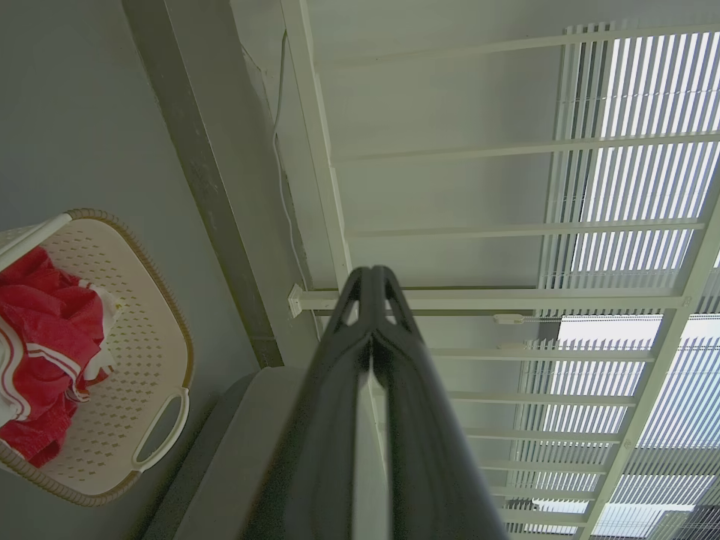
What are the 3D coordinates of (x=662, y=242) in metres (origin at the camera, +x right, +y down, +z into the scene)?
(0.705, -0.064, 0.829)

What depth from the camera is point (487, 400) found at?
1173 mm

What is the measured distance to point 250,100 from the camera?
32.16 inches

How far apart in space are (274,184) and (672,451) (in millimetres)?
1638

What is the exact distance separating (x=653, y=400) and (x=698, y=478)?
2.354ft

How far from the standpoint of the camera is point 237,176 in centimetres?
75.4

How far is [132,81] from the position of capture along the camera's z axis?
1.876 ft

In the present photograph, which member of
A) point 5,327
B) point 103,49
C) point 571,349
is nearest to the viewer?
point 5,327

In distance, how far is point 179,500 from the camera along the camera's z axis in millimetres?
558

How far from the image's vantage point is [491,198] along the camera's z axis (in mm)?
1012

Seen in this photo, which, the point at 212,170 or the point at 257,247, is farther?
the point at 257,247

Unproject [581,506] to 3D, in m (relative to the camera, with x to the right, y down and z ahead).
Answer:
(0.844, 0.903, 1.373)

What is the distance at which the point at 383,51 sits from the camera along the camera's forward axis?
2.802 feet

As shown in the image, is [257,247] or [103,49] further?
[257,247]

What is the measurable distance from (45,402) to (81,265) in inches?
6.19

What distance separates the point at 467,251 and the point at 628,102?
530mm

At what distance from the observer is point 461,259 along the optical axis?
3.655 feet

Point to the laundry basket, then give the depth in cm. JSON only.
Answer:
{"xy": [125, 300], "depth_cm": 46.9}
